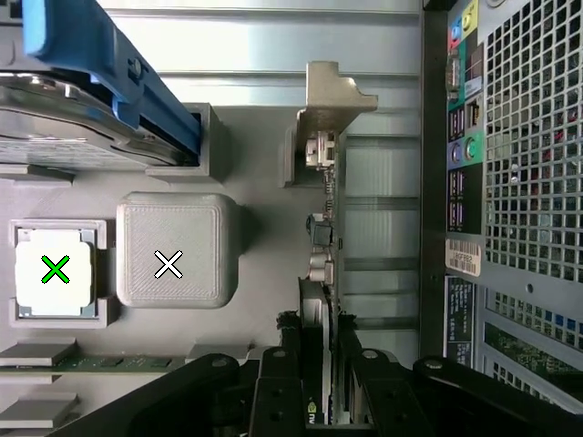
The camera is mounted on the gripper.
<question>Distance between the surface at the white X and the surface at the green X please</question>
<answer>Straight line: 16.5 cm.</answer>
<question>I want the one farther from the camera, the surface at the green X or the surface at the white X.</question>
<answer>The more distant is the surface at the green X.</answer>
